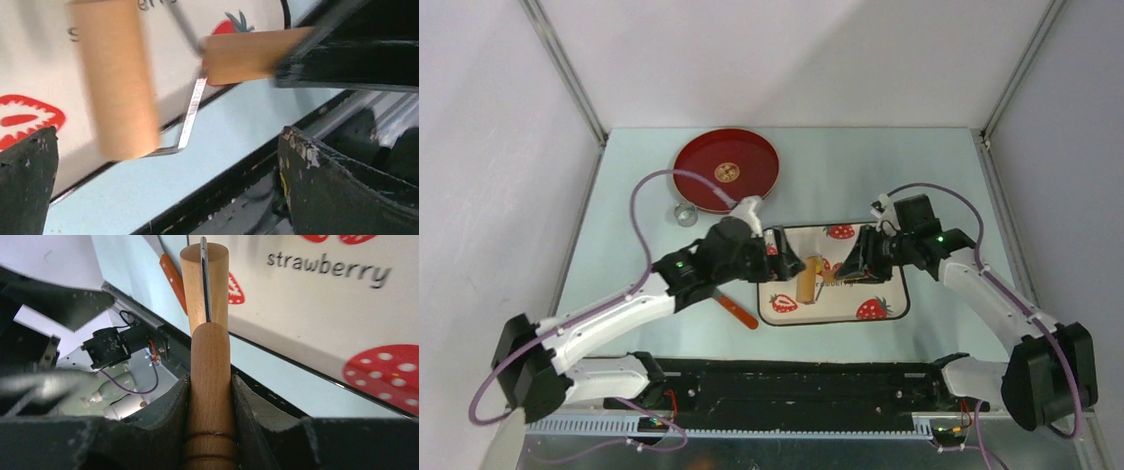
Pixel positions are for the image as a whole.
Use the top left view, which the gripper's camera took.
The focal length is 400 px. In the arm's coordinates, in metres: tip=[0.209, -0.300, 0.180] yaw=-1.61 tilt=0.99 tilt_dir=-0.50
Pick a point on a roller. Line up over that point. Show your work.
Roller: at (113, 75)
Going straight down, the gripper lands at: (38, 109)
Gap right in the picture ≈ 0.014 m
Gap up in the picture ≈ 0.024 m
Picture right, in the arm's axes = (cos(yaw), sin(yaw)) = (cos(-1.61), sin(-1.61)) = (-0.039, -0.999)
Picture up, in the arm's axes = (-sin(yaw), cos(yaw)) = (0.999, -0.039)
Move = gap right · picture right + gap up · picture up = 0.014 · (-0.039, -0.999) + 0.024 · (0.999, -0.039) = (0.023, -0.015) m
New position = tip + move = (0.209, -0.300) + (0.023, -0.015) = (0.232, -0.315) m
Distance to move = √(0.023² + (-0.015)²) = 0.027 m
Lined up already (within 0.02 m)? 0.027 ≥ 0.02, so no
